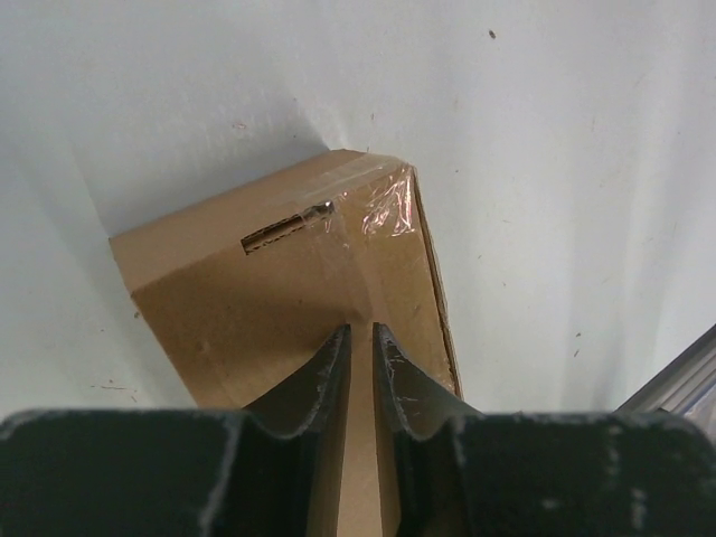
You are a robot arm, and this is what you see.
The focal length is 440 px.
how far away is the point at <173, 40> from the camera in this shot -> 14.1 centimeters
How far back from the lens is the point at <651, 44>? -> 28.0 centimeters
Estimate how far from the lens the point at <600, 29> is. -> 24.9 centimeters
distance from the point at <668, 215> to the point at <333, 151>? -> 32.7 centimeters
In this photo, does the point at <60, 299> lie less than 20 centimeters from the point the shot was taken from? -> Yes
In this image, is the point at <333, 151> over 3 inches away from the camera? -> Yes
